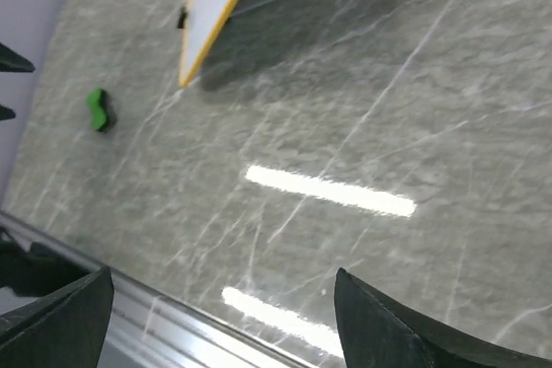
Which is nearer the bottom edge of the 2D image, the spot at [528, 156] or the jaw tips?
The jaw tips
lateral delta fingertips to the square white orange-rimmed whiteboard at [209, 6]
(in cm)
Left by 2.7 centimetres
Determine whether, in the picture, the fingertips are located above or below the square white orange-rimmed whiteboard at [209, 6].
Below
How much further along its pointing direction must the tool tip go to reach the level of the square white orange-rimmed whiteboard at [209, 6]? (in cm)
37.1 centimetres
